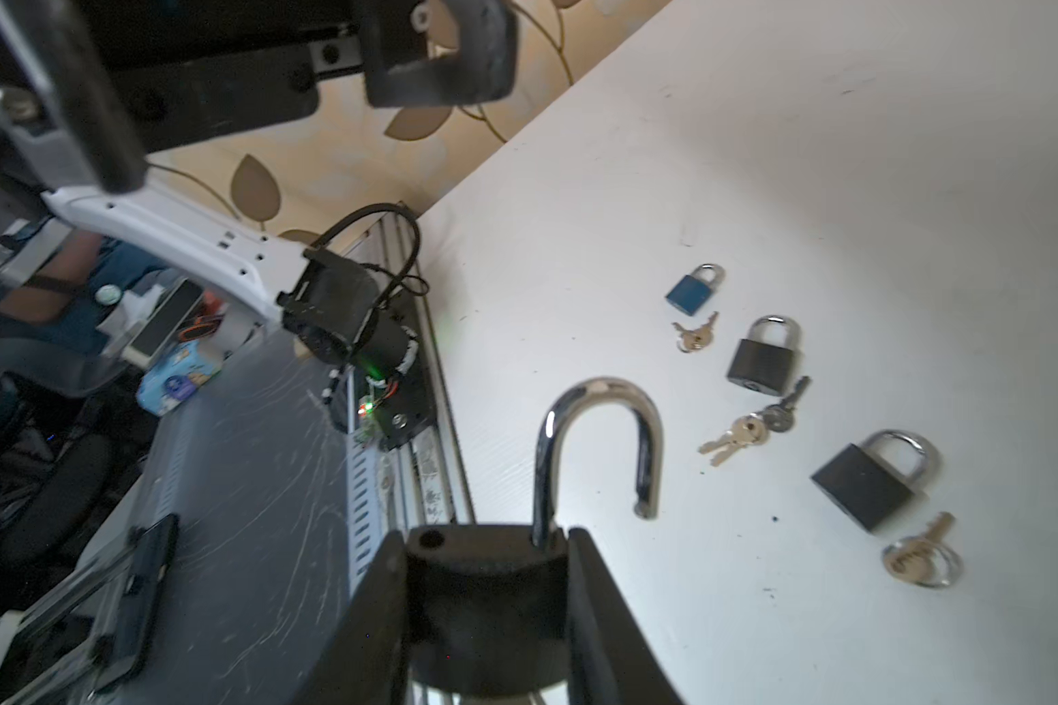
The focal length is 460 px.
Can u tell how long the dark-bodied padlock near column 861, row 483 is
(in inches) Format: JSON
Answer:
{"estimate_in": 2.1}
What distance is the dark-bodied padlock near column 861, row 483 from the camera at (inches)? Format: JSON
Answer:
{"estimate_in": 9.3}
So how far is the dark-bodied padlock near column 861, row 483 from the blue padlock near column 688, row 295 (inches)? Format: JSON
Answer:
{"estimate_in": 6.1}
